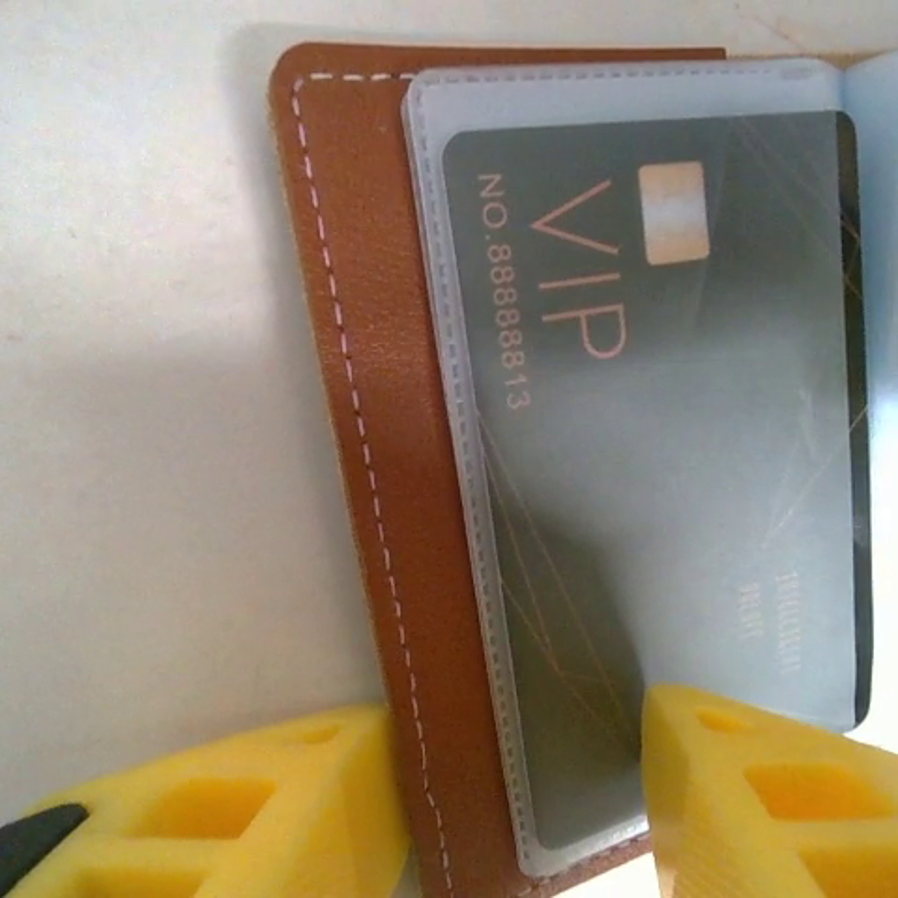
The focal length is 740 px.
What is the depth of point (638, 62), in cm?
8.3
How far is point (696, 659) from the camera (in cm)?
9.5
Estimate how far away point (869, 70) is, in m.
0.09
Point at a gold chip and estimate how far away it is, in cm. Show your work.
Pixel: (674, 210)
Edge pixels: (670, 162), (678, 263)
Apparent size = sqrt((678 - 670)**2 + (263 - 162)**2) = 101 px
Actual size ~ 1.1 cm
Distance from the camera = focal length * actual size / apparent size = 740 * 1.1 / 101 = 8.1 cm
